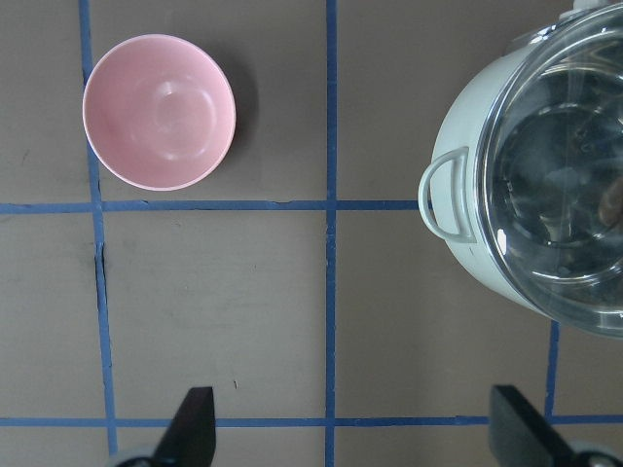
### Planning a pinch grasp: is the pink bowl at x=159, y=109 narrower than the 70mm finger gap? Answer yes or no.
No

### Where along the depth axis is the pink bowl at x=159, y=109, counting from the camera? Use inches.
Roughly 17.4in

